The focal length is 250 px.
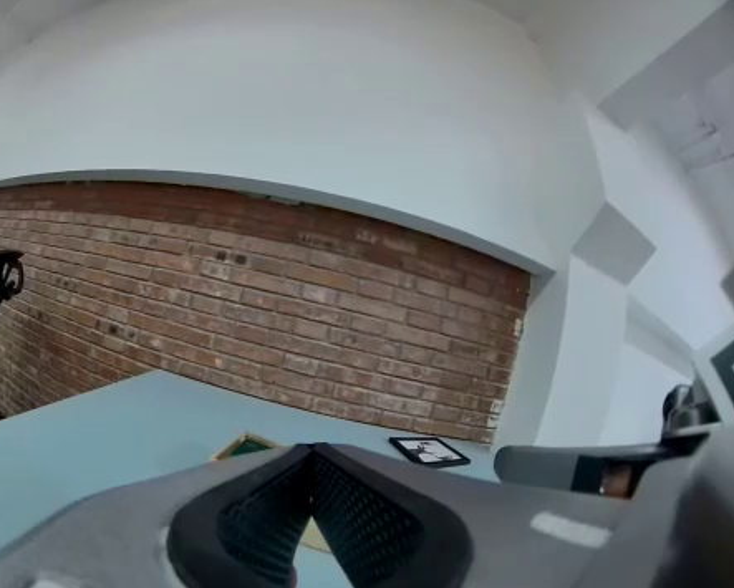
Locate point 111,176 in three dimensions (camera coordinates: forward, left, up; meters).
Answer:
(0.630, 0.947, 0.506)

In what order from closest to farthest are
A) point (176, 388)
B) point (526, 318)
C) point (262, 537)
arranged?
1. point (262, 537)
2. point (176, 388)
3. point (526, 318)

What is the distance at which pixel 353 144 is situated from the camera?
2.435 feet

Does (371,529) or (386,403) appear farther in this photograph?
(386,403)

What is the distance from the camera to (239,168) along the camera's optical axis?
0.67m

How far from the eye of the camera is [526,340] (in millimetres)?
923

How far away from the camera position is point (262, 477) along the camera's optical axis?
0.220ft

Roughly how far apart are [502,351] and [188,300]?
1170 millimetres

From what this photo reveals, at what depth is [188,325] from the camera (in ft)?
2.31

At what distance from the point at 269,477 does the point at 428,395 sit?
2.847 feet

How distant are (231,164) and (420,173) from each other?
1.909 ft

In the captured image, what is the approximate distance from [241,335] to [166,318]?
0.947 feet

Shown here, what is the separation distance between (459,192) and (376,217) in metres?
0.28

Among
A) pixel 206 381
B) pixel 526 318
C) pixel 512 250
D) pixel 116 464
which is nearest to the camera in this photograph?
pixel 116 464

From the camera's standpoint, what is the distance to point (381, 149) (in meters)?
0.76

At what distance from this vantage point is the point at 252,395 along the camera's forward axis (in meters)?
0.72

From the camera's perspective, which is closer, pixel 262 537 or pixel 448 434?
pixel 262 537

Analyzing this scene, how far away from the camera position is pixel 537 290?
93.4 centimetres

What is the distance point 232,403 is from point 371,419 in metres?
0.47

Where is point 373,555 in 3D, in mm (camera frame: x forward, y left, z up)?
(59, -7, -86)

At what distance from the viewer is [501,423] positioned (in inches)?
34.93

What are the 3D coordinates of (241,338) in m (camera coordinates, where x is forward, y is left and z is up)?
(0.738, 0.408, -0.142)
